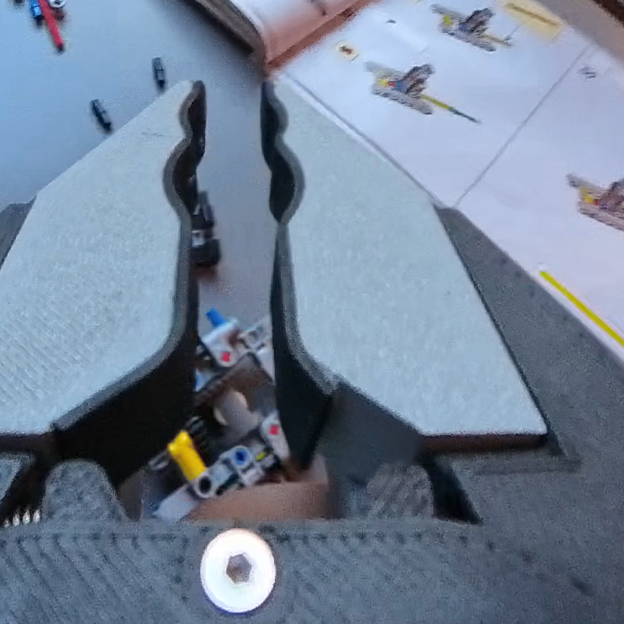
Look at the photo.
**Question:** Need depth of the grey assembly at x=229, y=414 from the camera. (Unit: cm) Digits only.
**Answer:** 25.6

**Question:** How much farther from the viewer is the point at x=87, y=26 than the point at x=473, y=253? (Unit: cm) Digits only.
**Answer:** 21.4

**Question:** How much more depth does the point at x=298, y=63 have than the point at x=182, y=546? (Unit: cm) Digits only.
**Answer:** 27.7

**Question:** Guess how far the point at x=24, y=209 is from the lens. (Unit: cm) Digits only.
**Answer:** 8.9

